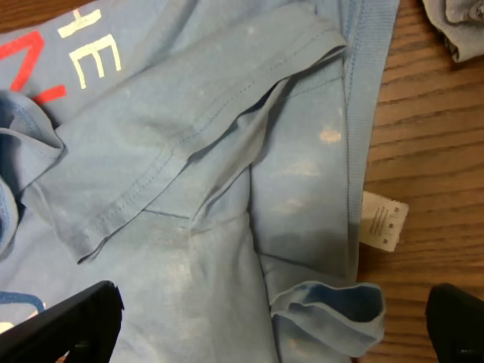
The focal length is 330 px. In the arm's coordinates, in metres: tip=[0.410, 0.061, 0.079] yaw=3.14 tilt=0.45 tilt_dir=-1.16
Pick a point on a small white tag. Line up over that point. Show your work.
Small white tag: at (384, 212)
Where the gripper would land: (301, 244)
Offset right in the image ~ 0.042 m
Offset up in the image ~ 0.017 m
Image right, in the arm's axes = (cos(yaw), sin(yaw)) = (cos(3.14), sin(3.14)) = (-1.000, 0.002)
Image up, in the arm's axes = (-sin(yaw), cos(yaw)) = (-0.002, -1.000)
Move = offset right * image right + offset up * image up = 0.042 * (-1.000, 0.002) + 0.017 * (-0.002, -1.000) = (-0.042, -0.017) m
Goal = tip + move = (0.410, 0.061) + (-0.042, -0.017) = (0.368, 0.044) m
Length of the move = sqrt((-0.042)**2 + (-0.017)**2) = 0.045 m
Already lined up (within 0.02 m)? 0.045 >= 0.02, so no
